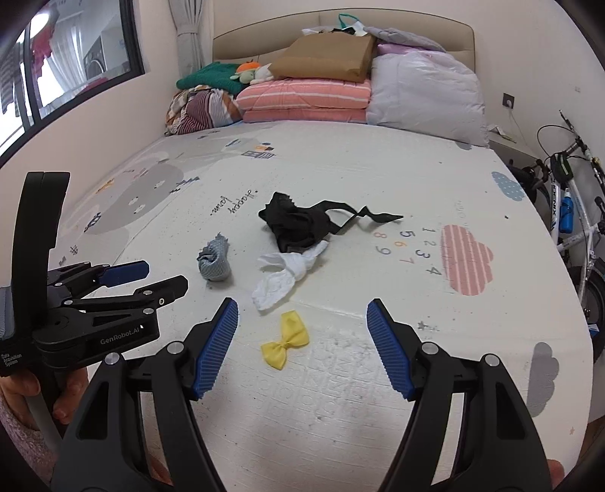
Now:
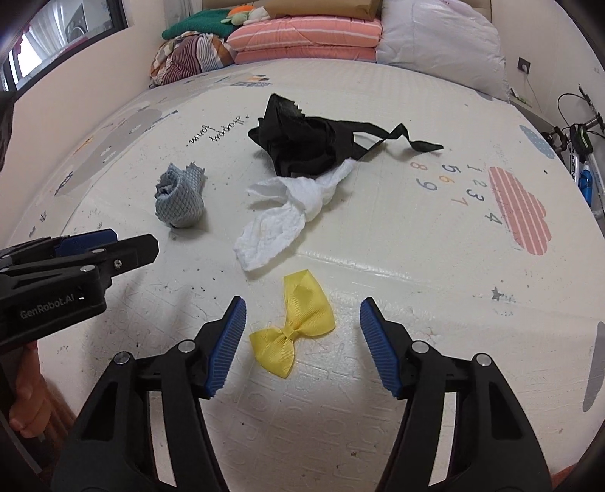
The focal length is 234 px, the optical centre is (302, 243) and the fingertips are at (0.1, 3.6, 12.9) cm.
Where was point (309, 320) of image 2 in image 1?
[294, 337]
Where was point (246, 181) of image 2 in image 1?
[257, 250]
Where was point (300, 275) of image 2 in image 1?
[290, 313]
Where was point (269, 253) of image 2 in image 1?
[273, 300]
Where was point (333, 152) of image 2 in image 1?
[313, 236]
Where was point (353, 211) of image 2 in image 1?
[327, 273]
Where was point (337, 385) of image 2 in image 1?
[310, 375]
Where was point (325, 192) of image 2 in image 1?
[308, 263]
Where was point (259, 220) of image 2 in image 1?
[267, 279]
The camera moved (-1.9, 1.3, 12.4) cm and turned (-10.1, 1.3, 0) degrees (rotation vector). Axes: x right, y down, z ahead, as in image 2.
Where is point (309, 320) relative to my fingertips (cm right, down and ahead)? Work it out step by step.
In image 1: (294, 337)
Lens distortion: too large to triangulate
Depth: about 14.4 cm
Right of the camera: about 0.5 cm
Down from the camera: about 4.9 cm
From the fingertips = (right, down, depth) - fingertips = (0.5, 4.9, 14.4) - (0.1, 3.6, 12.9) = (0.4, 1.3, 1.5) cm
Between the fingers? maybe
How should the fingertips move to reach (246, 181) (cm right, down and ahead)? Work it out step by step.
In image 1: (257, 250)
Lens distortion: too large to triangulate
Depth: about 24.7 cm
Right of the camera: about -6.2 cm
Down from the camera: about -6.8 cm
From the fingertips = (right, down, depth) - fingertips = (-6.2, -6.8, 24.7) - (0.1, 3.6, 12.9) = (-6.3, -10.4, 11.8) cm
Between the fingers? no
